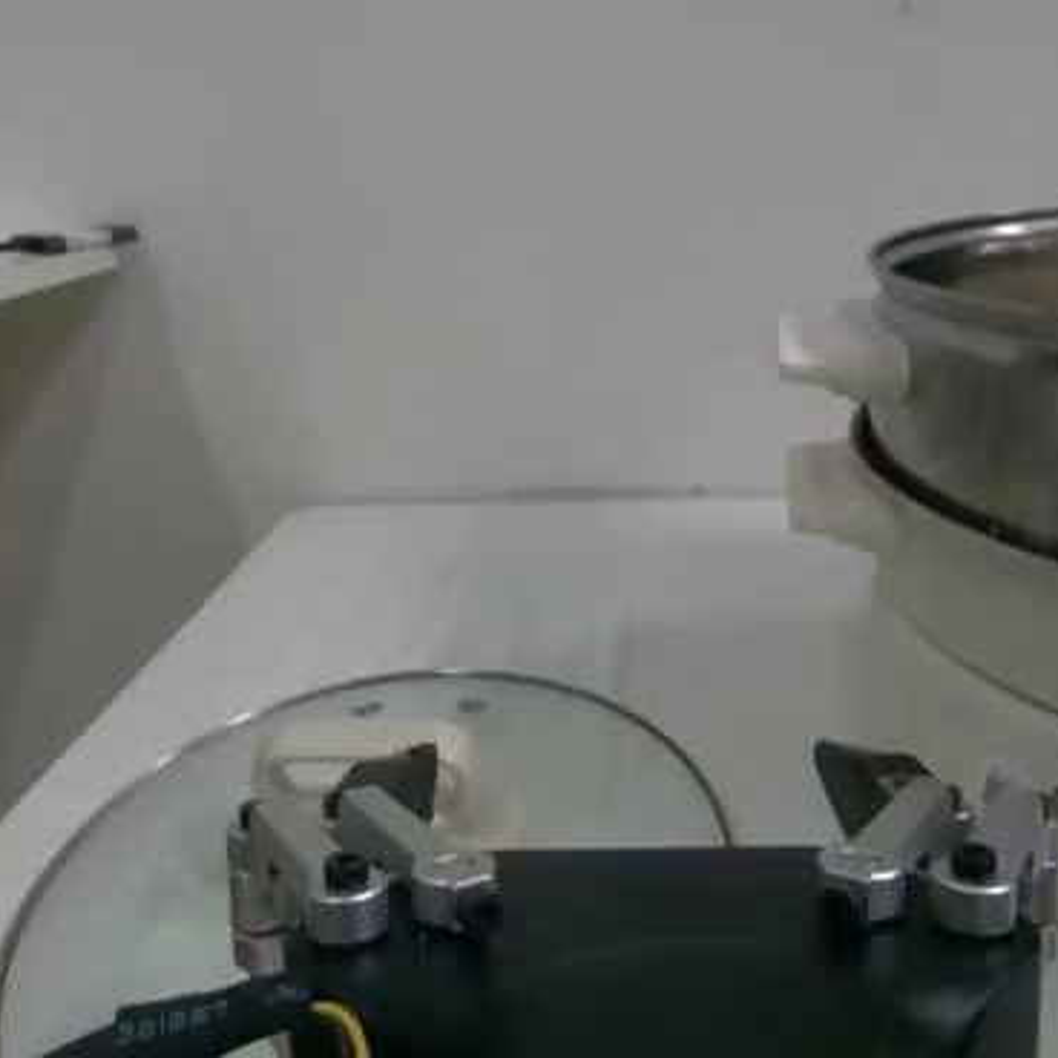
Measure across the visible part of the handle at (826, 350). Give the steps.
Actual size ≈ 4.6 cm
Edge pixels: (780, 350), (907, 350)
Size in pixels = 907 - 780 = 127 px
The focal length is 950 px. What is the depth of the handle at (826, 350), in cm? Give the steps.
Depth = focal length · actual size / size in pixels = 950 · 4.6 / 127 = 34.4 cm
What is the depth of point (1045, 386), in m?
0.272
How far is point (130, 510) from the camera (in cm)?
77.1
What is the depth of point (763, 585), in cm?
59.1
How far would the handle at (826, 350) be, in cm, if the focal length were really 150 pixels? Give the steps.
Depth = focal length · actual size / size in pixels = 150 · 4.6 / 127 = 5.4 cm
